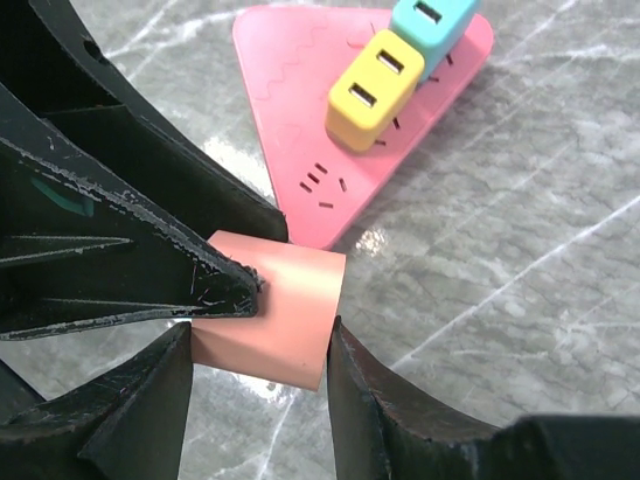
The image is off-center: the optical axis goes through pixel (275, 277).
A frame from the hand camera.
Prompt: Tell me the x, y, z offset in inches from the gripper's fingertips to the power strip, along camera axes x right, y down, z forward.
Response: 0.6, -5.4, 3.5

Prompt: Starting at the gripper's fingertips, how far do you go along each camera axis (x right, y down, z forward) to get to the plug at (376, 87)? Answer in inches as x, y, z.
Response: 1.9, -3.9, 1.7

